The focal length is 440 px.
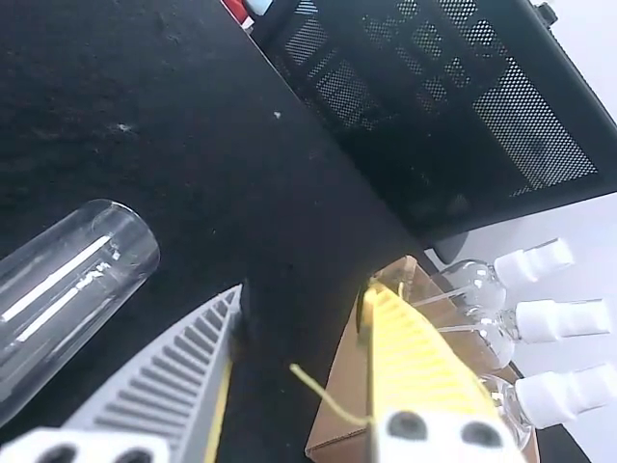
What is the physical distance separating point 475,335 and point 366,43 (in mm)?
421

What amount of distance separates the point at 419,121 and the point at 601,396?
44.9 cm

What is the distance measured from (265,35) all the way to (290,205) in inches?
15.42

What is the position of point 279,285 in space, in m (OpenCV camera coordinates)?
(-0.013, 0.040, 0.300)

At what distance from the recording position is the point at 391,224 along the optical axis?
0.463 meters

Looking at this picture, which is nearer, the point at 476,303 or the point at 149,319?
the point at 149,319

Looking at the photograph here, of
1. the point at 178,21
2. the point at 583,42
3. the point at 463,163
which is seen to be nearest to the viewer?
the point at 178,21

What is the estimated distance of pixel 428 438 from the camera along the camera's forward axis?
74 millimetres

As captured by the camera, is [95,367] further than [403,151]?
No

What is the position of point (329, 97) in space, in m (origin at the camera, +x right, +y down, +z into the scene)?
(0.045, -0.184, 0.630)

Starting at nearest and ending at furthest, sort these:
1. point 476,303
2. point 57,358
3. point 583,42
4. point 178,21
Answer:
point 57,358, point 476,303, point 178,21, point 583,42

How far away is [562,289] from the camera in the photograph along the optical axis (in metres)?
1.334

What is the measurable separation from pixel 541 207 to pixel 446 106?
0.611 feet

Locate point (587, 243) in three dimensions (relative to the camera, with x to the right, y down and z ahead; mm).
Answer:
(912, 55, 1384)

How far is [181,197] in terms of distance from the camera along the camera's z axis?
0.919 ft

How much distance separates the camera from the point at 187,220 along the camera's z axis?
0.273 metres

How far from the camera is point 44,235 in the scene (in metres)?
0.170

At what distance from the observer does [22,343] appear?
5.74 inches

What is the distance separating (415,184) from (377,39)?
0.214m

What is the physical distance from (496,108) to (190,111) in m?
0.376

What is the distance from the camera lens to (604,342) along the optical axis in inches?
41.70

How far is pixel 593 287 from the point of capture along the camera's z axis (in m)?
1.244

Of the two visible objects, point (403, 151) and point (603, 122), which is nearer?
point (603, 122)
